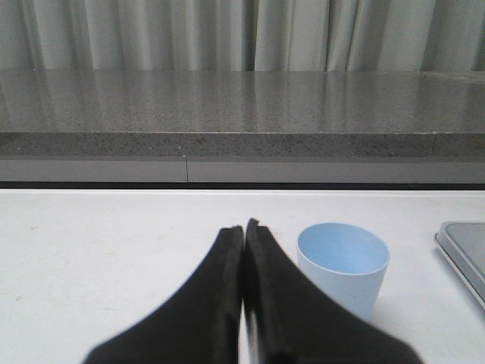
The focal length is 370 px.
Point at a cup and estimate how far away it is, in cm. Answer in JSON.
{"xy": [342, 257], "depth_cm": 36.0}
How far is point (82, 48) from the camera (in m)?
1.120
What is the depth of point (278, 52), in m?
1.145
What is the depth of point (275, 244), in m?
0.105
